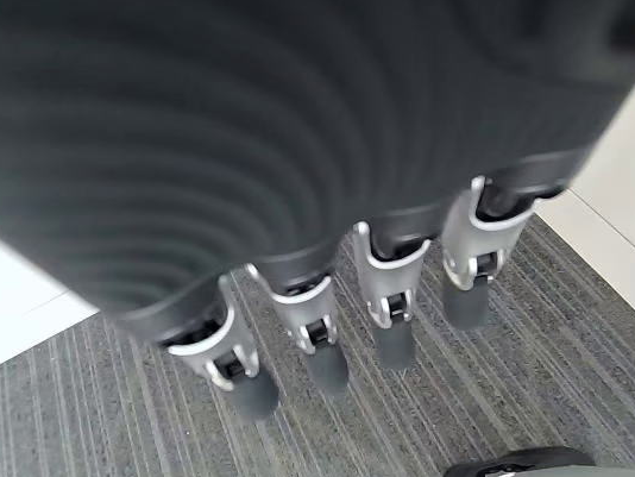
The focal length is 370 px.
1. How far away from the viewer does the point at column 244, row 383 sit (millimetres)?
140 millimetres
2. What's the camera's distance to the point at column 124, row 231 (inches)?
3 inches
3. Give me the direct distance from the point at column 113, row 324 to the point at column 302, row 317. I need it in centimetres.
48 centimetres
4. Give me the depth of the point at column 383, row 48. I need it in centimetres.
6 centimetres
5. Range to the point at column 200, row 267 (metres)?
0.09 metres
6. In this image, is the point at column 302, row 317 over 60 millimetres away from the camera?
Yes
